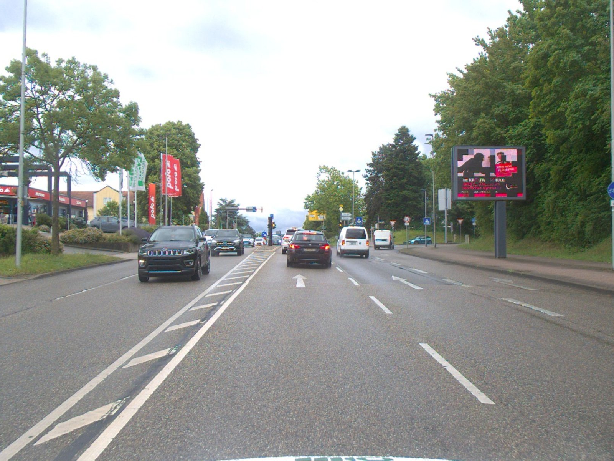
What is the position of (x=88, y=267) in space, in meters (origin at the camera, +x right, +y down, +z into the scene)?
(-9.56, 1.53, 27.22)

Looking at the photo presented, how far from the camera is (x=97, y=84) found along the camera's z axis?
84.9 feet

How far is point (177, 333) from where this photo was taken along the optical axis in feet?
30.2

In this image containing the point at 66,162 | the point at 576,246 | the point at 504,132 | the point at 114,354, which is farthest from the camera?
the point at 504,132

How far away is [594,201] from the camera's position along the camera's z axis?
34705mm

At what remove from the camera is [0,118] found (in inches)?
1021

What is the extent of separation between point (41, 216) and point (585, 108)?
179 feet

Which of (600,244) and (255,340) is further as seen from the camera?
(600,244)

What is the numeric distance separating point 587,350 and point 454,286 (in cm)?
948

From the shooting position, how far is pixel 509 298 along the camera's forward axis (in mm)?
14607

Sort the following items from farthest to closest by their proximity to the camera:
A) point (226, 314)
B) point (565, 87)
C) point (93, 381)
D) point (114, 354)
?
point (565, 87)
point (226, 314)
point (114, 354)
point (93, 381)

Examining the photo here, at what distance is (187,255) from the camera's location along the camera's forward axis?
18795mm

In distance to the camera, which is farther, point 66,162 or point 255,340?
point 66,162

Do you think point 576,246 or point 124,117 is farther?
point 576,246

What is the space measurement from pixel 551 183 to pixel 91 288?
2937 cm

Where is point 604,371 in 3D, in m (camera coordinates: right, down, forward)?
(3.36, 1.52, 6.98)

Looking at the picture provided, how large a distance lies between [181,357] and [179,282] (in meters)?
11.4

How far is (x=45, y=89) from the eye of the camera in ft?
79.7

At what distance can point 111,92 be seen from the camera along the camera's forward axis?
2592cm

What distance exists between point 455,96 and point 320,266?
77.6ft

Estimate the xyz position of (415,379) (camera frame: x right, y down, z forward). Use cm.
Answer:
(113, 147, 643)

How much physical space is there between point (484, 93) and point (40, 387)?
40600mm

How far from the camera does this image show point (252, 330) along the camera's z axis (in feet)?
31.1
